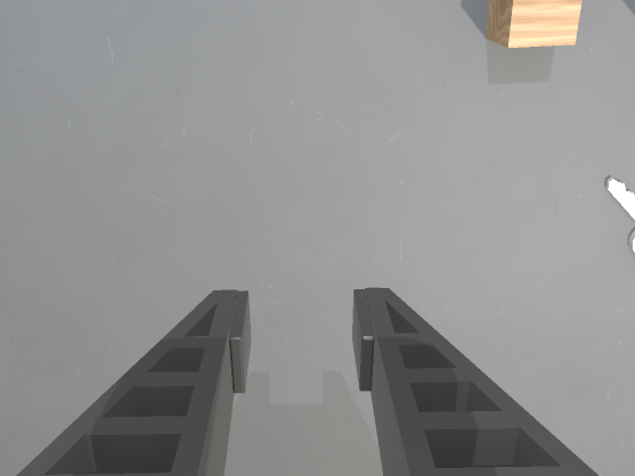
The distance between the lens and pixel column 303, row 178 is 262 millimetres.
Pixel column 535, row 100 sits 253 millimetres from the camera.
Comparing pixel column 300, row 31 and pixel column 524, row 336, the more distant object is pixel column 524, row 336.
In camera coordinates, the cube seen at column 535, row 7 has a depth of 210 millimetres.
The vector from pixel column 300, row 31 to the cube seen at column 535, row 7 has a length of 90 millimetres.
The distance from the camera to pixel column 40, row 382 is 305 millimetres.
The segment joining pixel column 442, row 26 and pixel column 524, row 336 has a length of 170 millimetres.
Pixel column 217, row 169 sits 257 millimetres from the camera.
